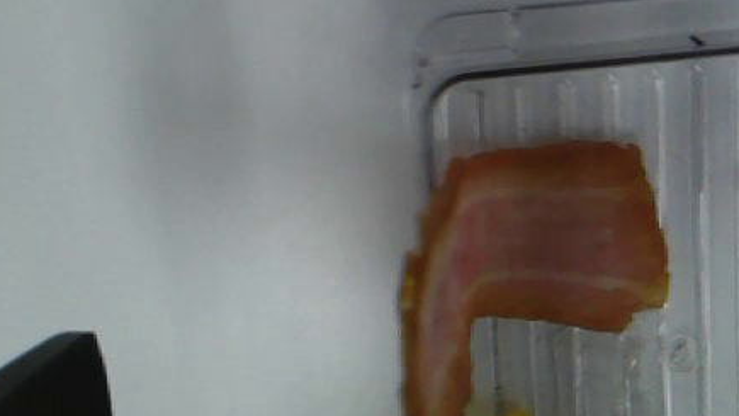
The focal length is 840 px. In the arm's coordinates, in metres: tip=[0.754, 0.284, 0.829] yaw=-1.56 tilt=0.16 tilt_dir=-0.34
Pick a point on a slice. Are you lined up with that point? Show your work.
Slice: pixel (535, 233)
Going straight down, the gripper lands at: (412, 210)
Offset right in the picture ≈ 0.031 m
Offset up in the picture ≈ -0.003 m
Picture right, in the arm's axes = (cos(yaw), sin(yaw)) = (cos(-1.56), sin(-1.56)) = (0.011, -1.000)
Picture up, in the arm's axes = (-sin(yaw), cos(yaw)) = (1.000, 0.011)
Move = offset right × picture right + offset up × picture up = 0.031 × (0.011, -1.000) + (-0.003) × (1.000, 0.011) = (-0.003, -0.031) m
Goal = tip + move = (0.754, 0.284) + (-0.003, -0.031) = (0.751, 0.253) m
Distance to move = √((-0.003)² + (-0.031)²) = 0.031 m
Lined up (within 0.02 m)? 0.031 ≥ 0.02, so no
